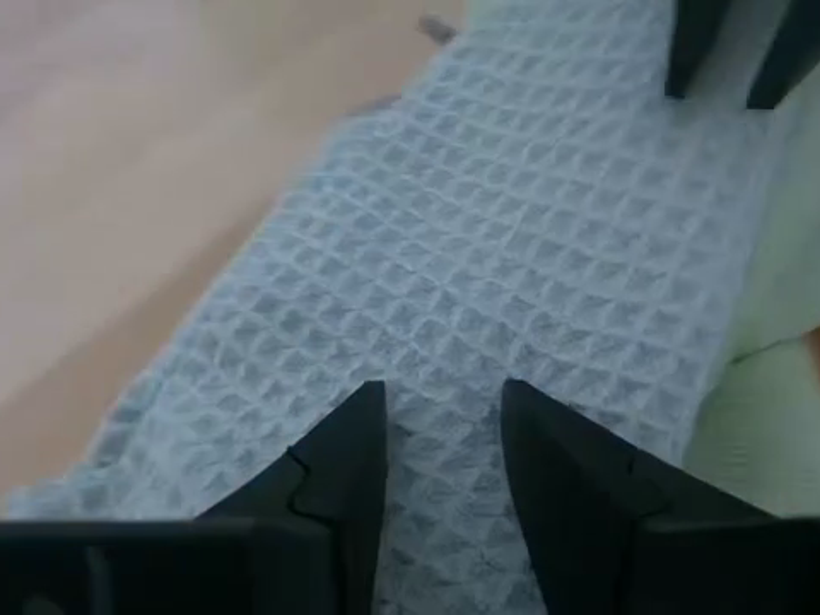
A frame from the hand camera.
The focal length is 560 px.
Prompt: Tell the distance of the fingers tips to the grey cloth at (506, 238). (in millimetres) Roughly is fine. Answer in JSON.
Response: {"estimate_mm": 42}

